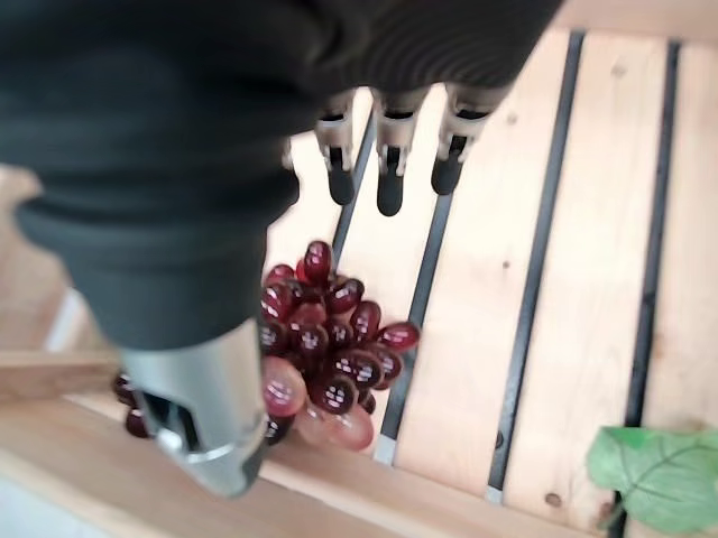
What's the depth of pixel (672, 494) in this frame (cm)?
around 17.8 centimeters
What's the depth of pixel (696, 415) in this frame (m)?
around 0.199 meters
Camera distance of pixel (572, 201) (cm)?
around 24.6 centimeters
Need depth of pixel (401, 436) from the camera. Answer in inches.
around 8.8 inches
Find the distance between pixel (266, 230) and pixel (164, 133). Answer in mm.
around 22 millimeters
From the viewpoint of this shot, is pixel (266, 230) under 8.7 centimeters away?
yes
